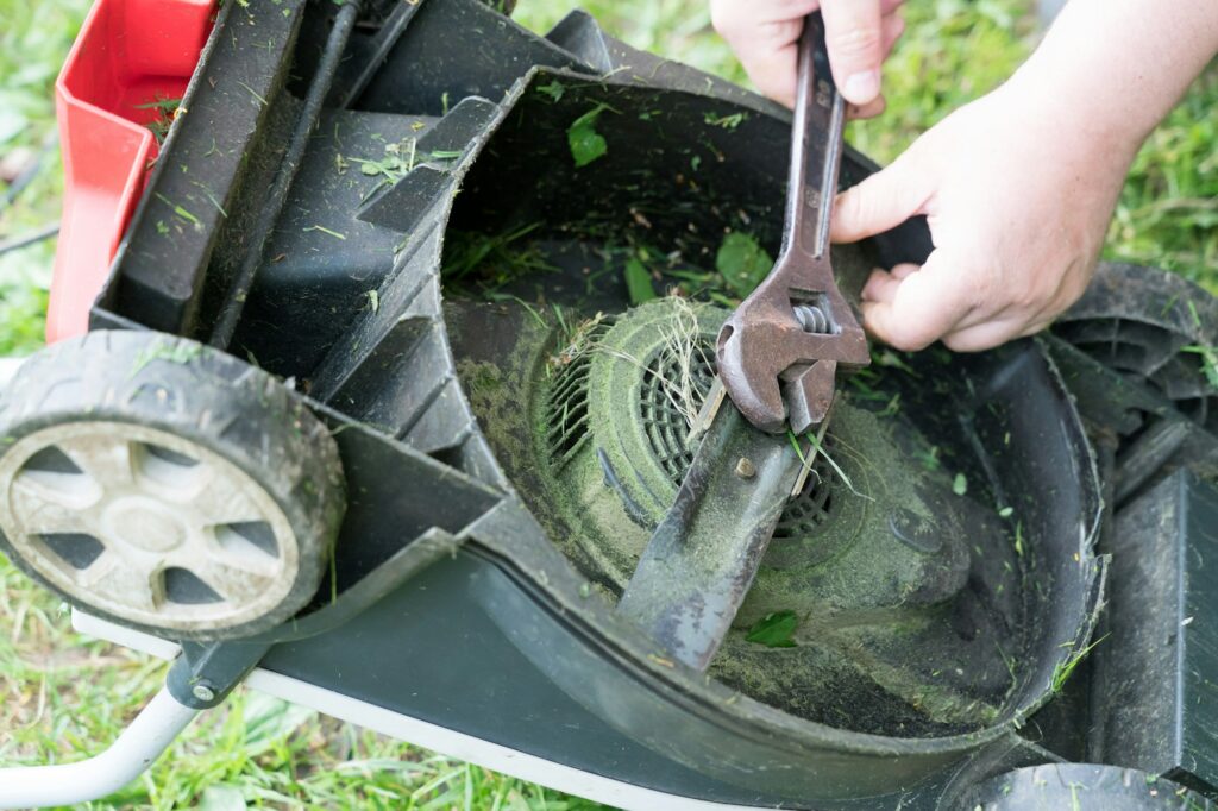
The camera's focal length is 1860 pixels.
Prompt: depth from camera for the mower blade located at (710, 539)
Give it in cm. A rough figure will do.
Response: 95 centimetres

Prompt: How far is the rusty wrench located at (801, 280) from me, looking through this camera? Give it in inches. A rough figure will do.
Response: 41 inches

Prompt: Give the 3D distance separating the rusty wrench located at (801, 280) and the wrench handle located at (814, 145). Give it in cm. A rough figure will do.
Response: 9 centimetres

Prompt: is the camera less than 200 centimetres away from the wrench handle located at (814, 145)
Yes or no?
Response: yes

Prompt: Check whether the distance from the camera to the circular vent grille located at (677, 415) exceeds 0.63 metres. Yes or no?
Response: yes

